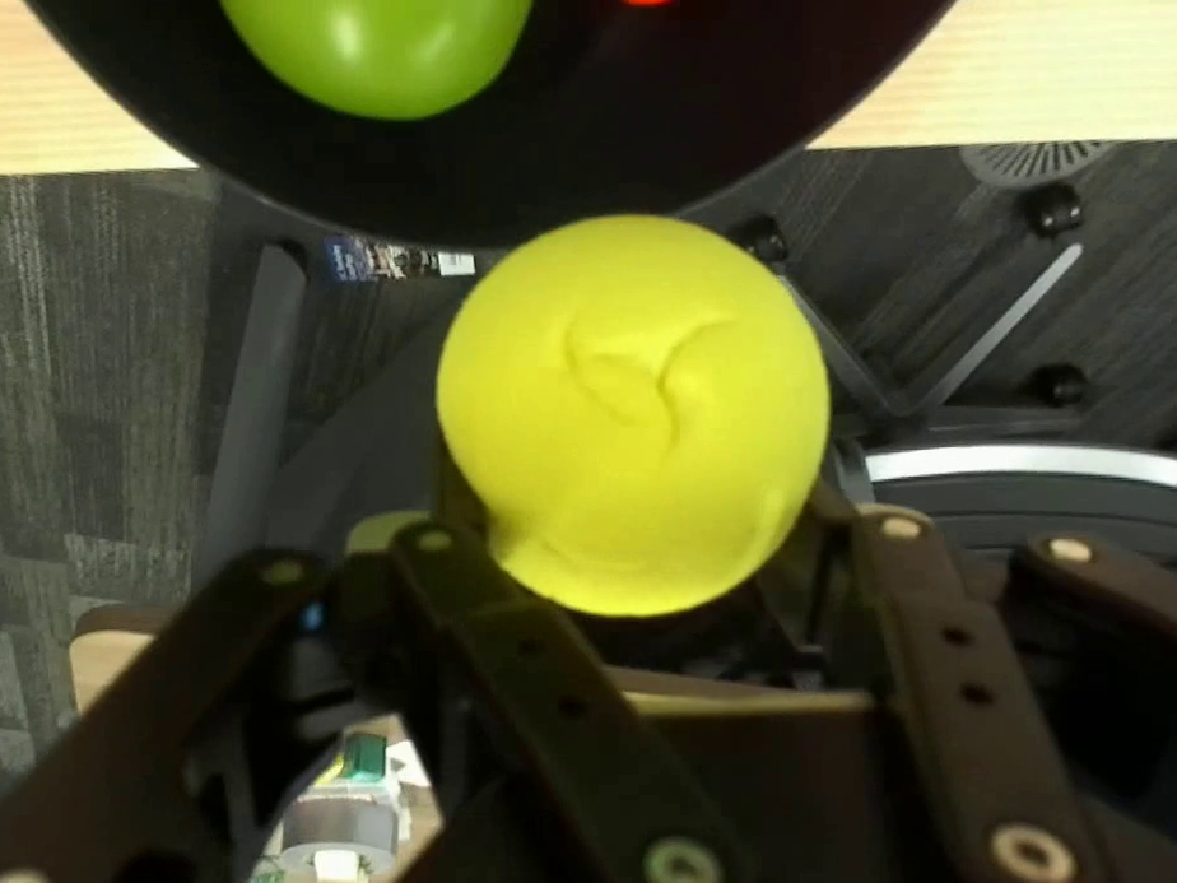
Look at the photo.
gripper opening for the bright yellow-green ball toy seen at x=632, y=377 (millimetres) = 58
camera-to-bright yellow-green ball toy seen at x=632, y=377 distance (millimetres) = 142
